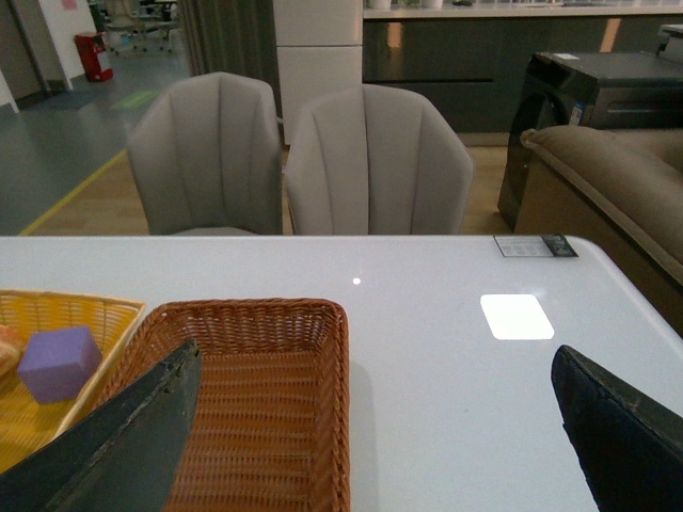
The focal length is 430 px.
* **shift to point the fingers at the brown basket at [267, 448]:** 84 millimetres left / 311 millimetres down.
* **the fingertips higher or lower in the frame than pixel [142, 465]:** Higher.
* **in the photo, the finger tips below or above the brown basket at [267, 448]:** Above.
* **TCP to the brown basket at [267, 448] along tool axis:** 201 millimetres.
